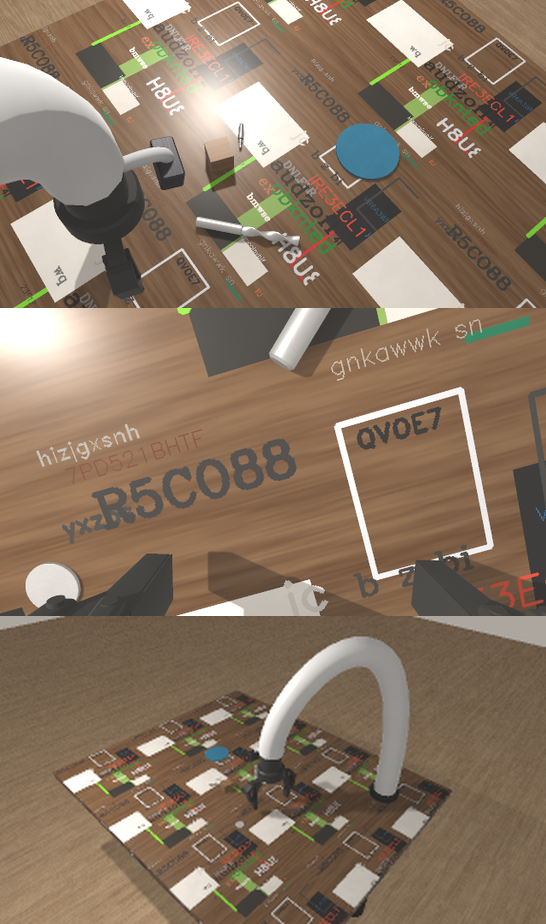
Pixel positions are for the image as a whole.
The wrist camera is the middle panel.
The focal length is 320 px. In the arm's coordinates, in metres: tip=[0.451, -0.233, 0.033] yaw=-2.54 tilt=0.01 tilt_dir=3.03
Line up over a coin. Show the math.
Coin: pixel (51, 582)
Where the gripper would land: (289, 553)
Gap right in the image ≈ -0.113 m
Gap up in the image ≈ -0.017 m
Image right, in the arm's axes = (cos(yaw), sin(yaw)) = (cos(-2.54), sin(-2.54)) = (-0.824, -0.566)
Image up, in the arm's axes = (-sin(yaw), cos(yaw)) = (0.566, -0.824)
Move = gap right × image right + gap up × image up = -0.113 × (-0.824, -0.566) + (-0.017) × (0.566, -0.824) = (0.083, 0.078) m
Target = tip + move = (0.451, -0.233) + (0.083, 0.078) = (0.534, -0.155) m
Length of the move = √(0.083² + 0.078²) = 0.114 m
Lined up before moving (within 0.02 m)? 0.114 ≥ 0.02, so no
